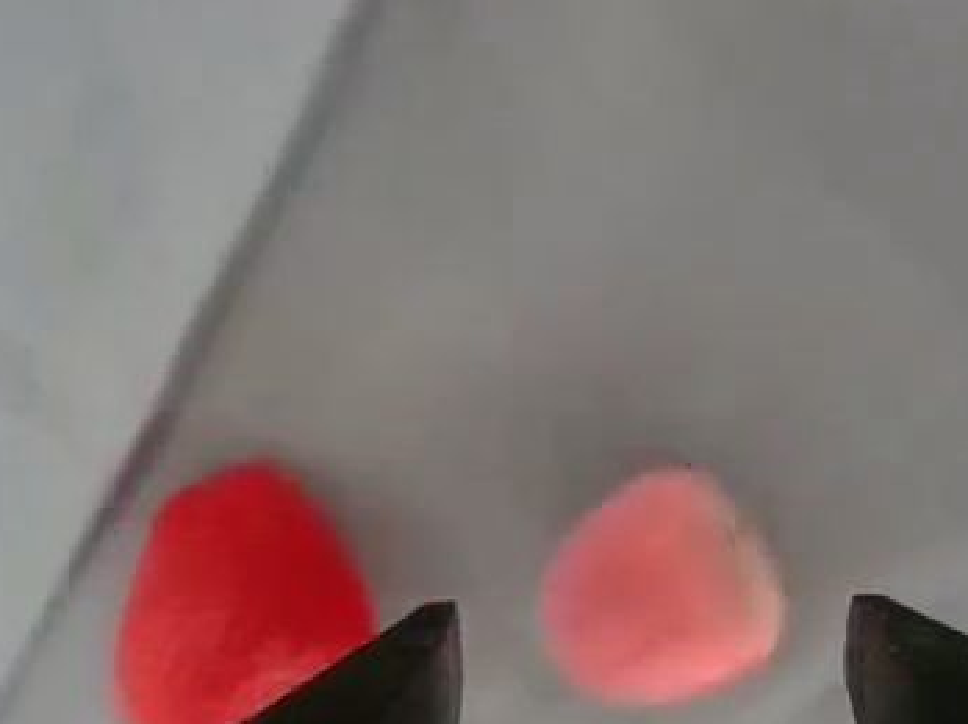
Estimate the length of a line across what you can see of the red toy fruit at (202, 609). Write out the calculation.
Physical span ≈ 3.6 cm
Opposite edges: (118, 660), (334, 530)
Span in the image = sqrt((334 - 118)^2 + (660 - 530)^2) = 252 px
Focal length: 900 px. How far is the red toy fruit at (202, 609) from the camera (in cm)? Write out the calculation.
Distance = focal length * physical span / span in the image = 900 * 3.6 / 252 = 12.9 cm
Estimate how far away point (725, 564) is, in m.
0.13
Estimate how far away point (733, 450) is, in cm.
12.9
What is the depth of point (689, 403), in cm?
12.7
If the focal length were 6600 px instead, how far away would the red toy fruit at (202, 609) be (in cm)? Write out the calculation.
Distance = focal length * physical span / span in the image = 6600 * 3.6 / 252 = 94.3 cm
